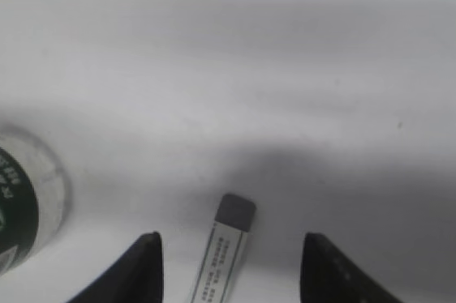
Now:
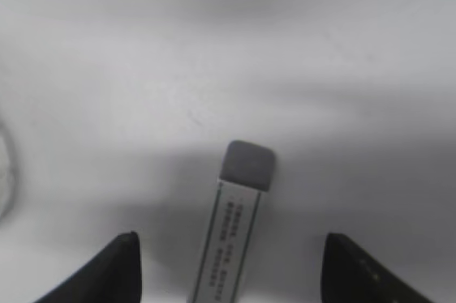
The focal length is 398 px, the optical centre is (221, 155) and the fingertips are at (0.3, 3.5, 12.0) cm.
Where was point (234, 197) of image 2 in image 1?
[224, 234]
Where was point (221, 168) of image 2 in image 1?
[216, 213]
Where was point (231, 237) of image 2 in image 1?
[220, 264]
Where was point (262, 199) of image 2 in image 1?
[244, 237]
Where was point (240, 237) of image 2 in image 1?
[226, 265]
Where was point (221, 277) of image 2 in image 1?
[210, 294]
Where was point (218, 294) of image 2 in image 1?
out of view
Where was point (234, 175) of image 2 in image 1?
[225, 218]
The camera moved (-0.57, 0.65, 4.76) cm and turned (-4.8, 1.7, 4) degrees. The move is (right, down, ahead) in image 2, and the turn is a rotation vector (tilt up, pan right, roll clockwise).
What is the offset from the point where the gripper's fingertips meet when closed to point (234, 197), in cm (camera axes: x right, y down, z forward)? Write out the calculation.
Same point in image 1: (224, 234)
Lens distortion: small
Without the rotation = (224, 234) rotated by (4.8, -1.7, -4) degrees = (217, 200)
Disparity in x = 217 - 234 = -17 px
Pixels from centre = 217 - 221 = -4 px
Depth = (focal length · move right - pixels from centre · move ahead) / disparity = (398 · (-0.57) - (-4) · 4.76) / (-17) = (-226.86 - (-19.04)) / (-17) = -207.82 / (-17) = 12.2 cm
Right of the camera = (x - centre x) · depth / focal length = (234 - 221) · 12.2 / 398 = 0.4 cm
Down from the camera = (y - centre y) · depth / focal length = (197 - 155) · 12.2 / 398 = 1.3 cm
Offset = (right, down, depth) - fingertips = (0.4, 1.3, 12.2) - (0.3, 3.5, 12.0) = (0.1, -2.2, 0.2) cm
Would the fingertips close on that exact spot? no
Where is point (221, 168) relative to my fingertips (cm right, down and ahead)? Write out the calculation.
Same point in image 1: (216, 213)
Lens distortion: small
Without the rotation = (216, 213) rotated by (4.8, -1.7, -4) degrees = (207, 180)
Disparity in x = 207 - 221 = -14 px
Pixels from centre = 207 - 221 = -14 px
Depth = (focal length · move right - pixels from centre · move ahead) / disparity = (398 · (-0.57) - (-14) · 4.76) / (-14) = (-226.86 - (-66.64)) / (-14) = -160.22 / (-14) = 11.4 cm
Right of the camera = (x - centre x) · depth / focal length = (221 - 221) · 11.4 / 398 = 0.0 cm
Down from the camera = (y - centre y) · depth / focal length = (168 - 155) · 11.4 / 398 = 0.4 cm
Offset = (right, down, depth) - fingertips = (0.0, 0.4, 11.4) - (0.3, 3.5, 12.0) = (-0.3, -3.1, -0.6) cm
Would the fingertips close on that exact spot? no
